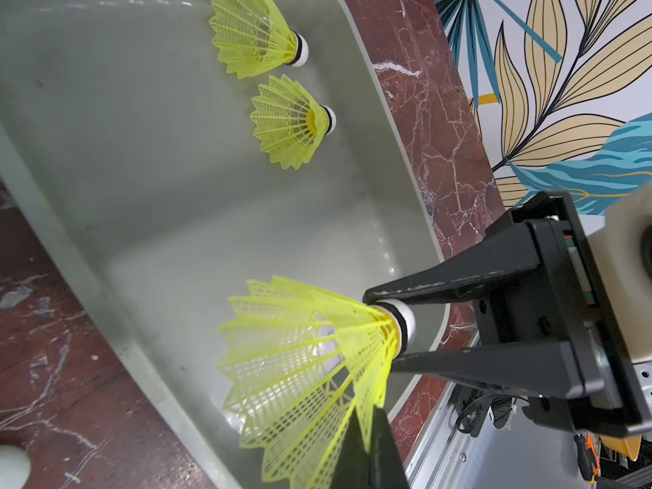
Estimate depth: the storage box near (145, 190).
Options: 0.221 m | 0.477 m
0.221 m
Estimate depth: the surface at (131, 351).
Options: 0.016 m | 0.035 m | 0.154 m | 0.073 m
0.154 m
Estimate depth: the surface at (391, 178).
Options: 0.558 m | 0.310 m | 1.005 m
0.310 m
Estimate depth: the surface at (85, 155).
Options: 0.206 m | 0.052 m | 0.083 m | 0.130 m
0.206 m
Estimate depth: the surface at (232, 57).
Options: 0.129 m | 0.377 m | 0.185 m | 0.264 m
0.264 m
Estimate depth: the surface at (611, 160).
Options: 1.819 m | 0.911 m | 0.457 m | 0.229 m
0.457 m
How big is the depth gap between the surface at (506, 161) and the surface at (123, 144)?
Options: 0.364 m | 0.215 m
0.364 m
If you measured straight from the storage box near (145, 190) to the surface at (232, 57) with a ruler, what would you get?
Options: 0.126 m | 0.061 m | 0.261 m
0.126 m
